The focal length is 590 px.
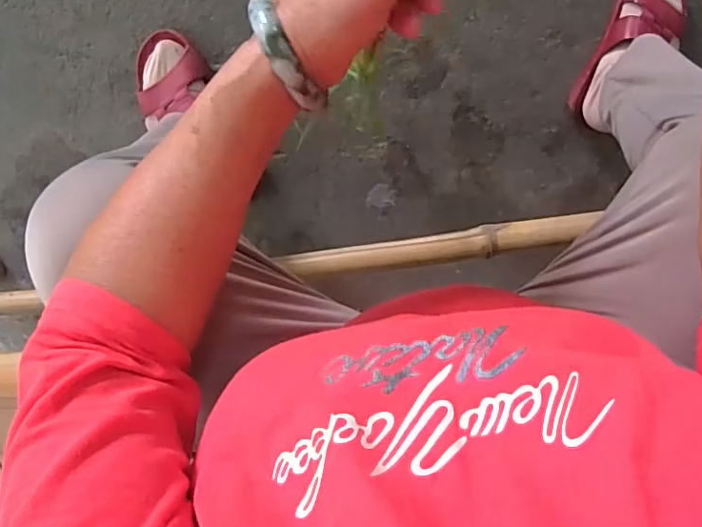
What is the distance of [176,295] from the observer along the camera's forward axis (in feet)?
1.001

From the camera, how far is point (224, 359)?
0.397 meters

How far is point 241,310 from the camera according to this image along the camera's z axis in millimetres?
409

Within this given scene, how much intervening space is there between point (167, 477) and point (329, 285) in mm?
642

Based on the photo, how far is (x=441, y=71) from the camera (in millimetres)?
705

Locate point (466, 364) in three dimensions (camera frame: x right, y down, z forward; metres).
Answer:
(0.051, 0.046, 0.260)

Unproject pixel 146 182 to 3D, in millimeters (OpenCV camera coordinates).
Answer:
(-106, -40, 290)

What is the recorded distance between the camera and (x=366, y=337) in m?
0.283

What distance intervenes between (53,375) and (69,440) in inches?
1.79

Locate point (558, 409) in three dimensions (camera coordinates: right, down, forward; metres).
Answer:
(0.088, 0.064, 0.239)

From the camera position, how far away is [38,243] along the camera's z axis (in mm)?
357

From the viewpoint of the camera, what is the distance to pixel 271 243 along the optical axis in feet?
2.777

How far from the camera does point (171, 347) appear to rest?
310mm

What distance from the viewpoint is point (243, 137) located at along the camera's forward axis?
0.291m
